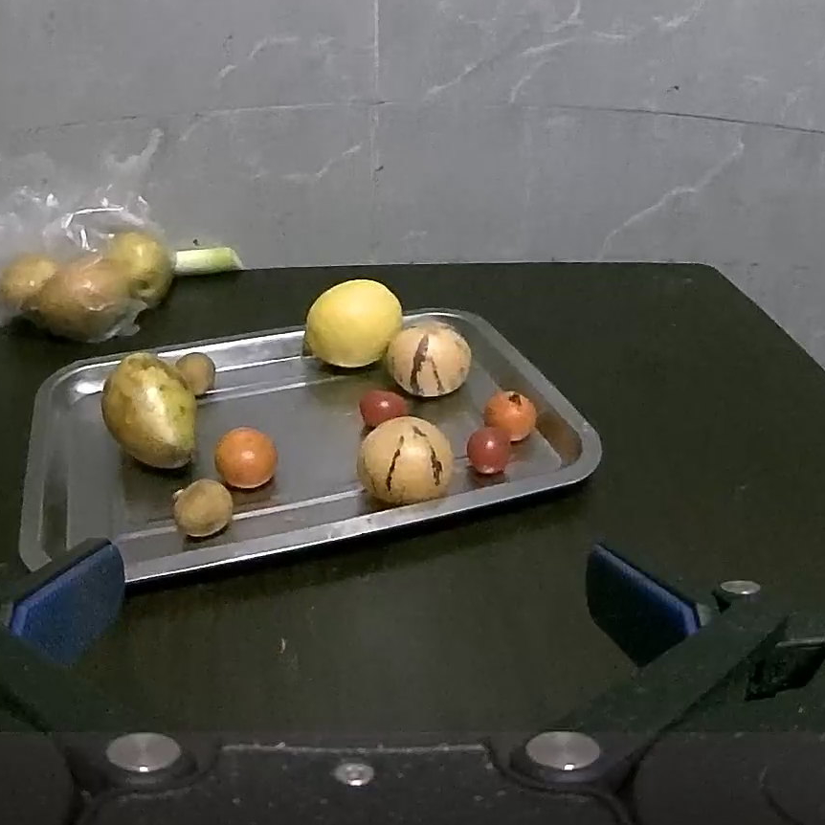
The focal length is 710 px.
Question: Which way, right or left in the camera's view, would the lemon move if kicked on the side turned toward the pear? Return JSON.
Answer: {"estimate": "right"}

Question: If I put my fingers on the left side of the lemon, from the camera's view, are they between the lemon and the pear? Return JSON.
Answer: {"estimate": "yes"}

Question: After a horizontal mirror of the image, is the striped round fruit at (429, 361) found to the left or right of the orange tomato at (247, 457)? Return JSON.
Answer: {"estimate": "left"}

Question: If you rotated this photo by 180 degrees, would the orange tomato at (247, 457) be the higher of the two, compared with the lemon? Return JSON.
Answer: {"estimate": "yes"}

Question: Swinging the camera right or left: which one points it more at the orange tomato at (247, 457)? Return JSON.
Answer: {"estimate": "left"}

